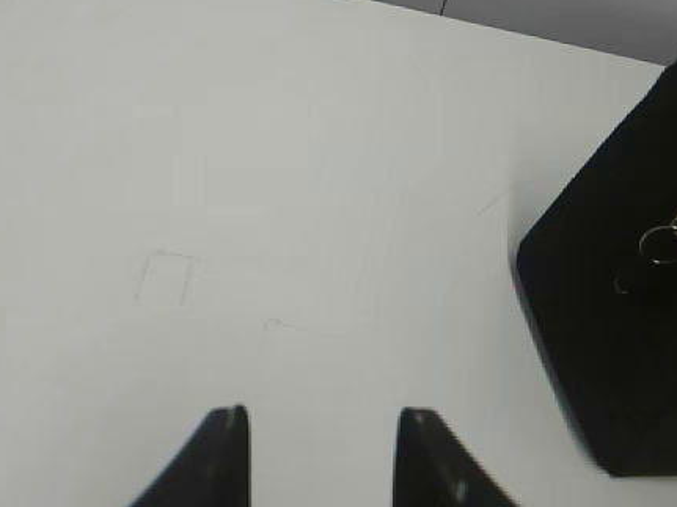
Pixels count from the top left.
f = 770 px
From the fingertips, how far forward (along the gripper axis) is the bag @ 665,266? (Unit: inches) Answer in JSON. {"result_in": 9.1}
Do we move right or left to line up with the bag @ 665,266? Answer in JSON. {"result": "right"}
